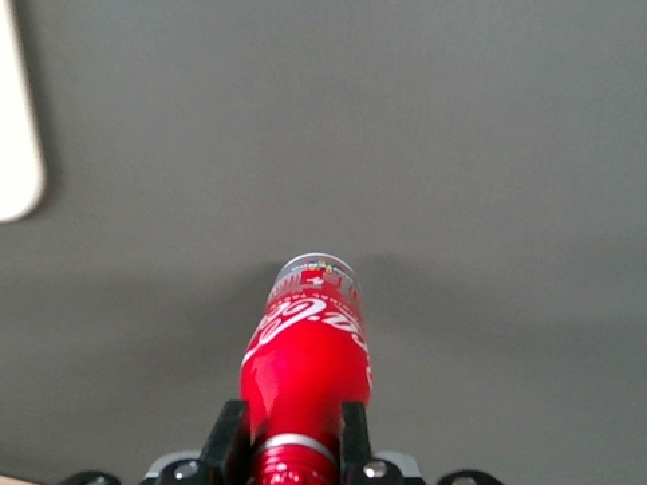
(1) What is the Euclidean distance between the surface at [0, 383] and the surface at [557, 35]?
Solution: ~46.1 cm
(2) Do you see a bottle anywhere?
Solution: Yes
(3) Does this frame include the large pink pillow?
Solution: No
